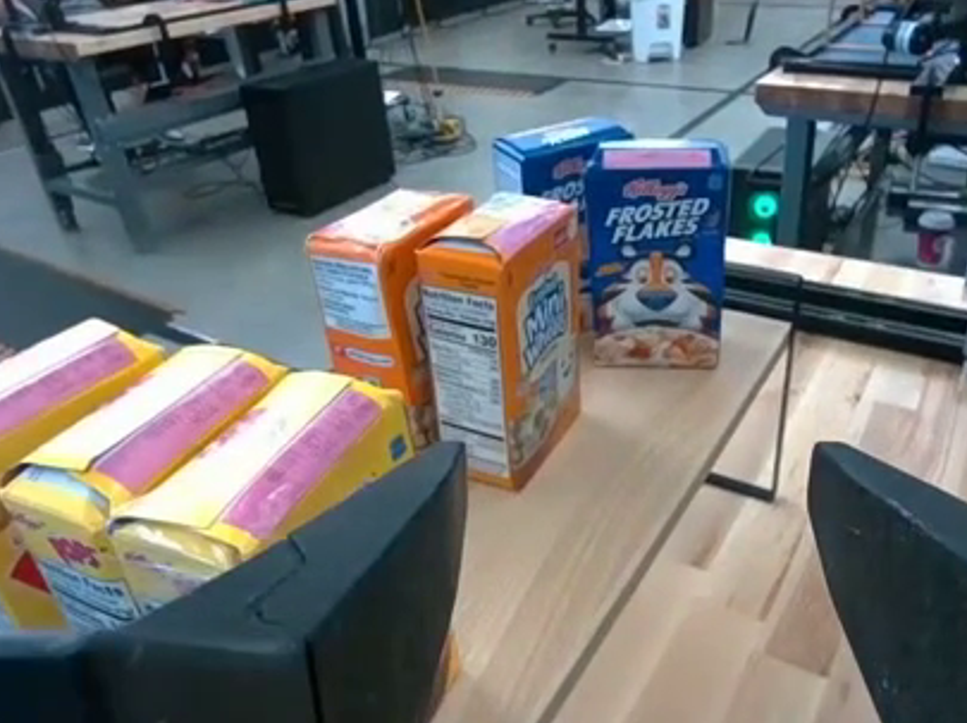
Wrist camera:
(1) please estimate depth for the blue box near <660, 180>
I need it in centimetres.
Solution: Close to 39.5cm.
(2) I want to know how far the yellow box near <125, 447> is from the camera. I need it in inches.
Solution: Estimated at 7.9in.
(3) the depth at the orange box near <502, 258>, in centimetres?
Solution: I'd estimate 30.5cm.
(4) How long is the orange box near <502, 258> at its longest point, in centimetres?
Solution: I'd put the orange box near <502, 258> at 13.3cm.
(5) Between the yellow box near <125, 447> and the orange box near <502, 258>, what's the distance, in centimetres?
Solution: Looks like 14.9cm.
